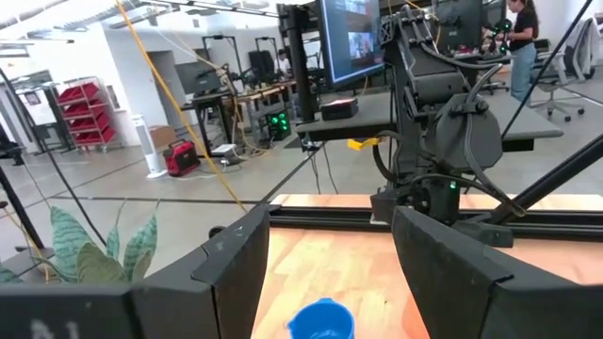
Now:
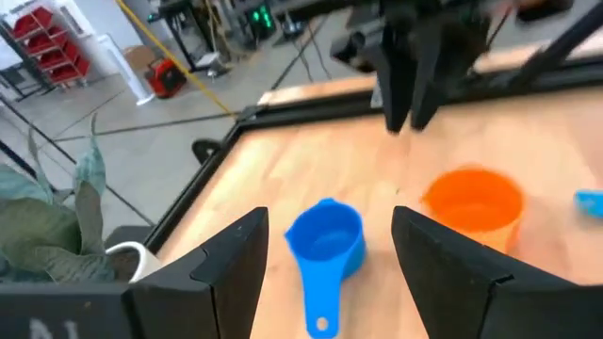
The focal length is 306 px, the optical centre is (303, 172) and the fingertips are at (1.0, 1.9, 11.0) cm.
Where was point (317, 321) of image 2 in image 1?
out of view
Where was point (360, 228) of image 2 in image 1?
[352, 329]
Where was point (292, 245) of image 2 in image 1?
[293, 335]
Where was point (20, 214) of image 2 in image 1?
[101, 268]
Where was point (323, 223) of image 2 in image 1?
[321, 321]
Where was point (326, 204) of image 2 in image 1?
[325, 303]
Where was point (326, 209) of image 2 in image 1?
[324, 308]
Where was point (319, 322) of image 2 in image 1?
out of view
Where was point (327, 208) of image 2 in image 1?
[325, 307]
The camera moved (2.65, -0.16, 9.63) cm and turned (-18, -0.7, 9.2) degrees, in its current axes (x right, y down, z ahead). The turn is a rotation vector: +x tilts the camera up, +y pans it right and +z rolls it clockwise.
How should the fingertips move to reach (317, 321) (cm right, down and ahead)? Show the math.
Same point in image 1: out of view, so can't triangulate
Depth by eye ~ 26.7 cm
Right of the camera = (x - centre x) * depth / focal length = (317 - 303) * 26.7 / 306 = 1.2 cm
Down from the camera = (y - centre y) * depth / focal length = (321 - 172) * 26.7 / 306 = 13.0 cm
From the fingertips = (right, down, depth) - fingertips = (1.2, 13.0, 26.7) - (1.0, 1.9, 11.0) = (0.2, 11.1, 15.7) cm
Between the fingers? no
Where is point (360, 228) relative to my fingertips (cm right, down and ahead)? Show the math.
Same point in image 1: (352, 329)
Lens distortion: small, but the parallax is too slight for a reliable depth
Depth by eye ~ 30.5 cm
Right of the camera = (x - centre x) * depth / focal length = (360 - 303) * 30.5 / 306 = 5.7 cm
Down from the camera = (y - centre y) * depth / focal length = (228 - 172) * 30.5 / 306 = 5.6 cm
From the fingertips = (right, down, depth) - fingertips = (5.7, 5.6, 30.5) - (1.0, 1.9, 11.0) = (4.7, 3.7, 19.5) cm
Between the fingers? no
